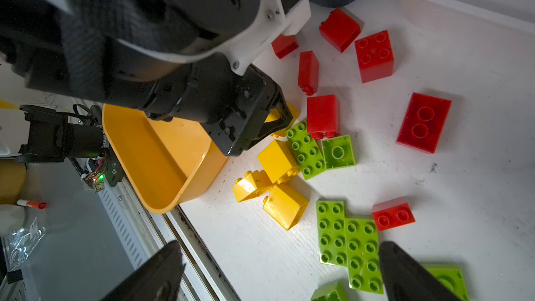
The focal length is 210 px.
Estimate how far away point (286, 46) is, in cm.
28.0
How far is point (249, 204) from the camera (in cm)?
29.1
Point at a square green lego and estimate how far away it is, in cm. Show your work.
Pixel: (337, 148)
Edges: (335, 137), (340, 167)
Size in pixels = √((340 − 335)² + (167 − 137)²) = 30 px
Real size ≈ 3.2 cm
Distance = focal length × real size / size in pixels = 210 × 3.2 / 30 = 22.4 cm
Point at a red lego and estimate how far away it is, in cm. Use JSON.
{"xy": [428, 108], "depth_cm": 20.2}
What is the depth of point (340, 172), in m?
0.244
